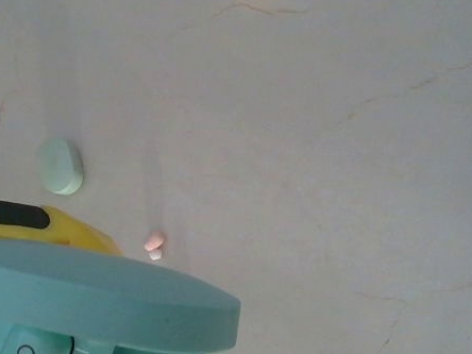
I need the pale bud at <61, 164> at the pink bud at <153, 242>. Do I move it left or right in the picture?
right
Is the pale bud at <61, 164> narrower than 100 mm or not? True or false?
true
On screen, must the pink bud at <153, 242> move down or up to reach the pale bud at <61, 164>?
up
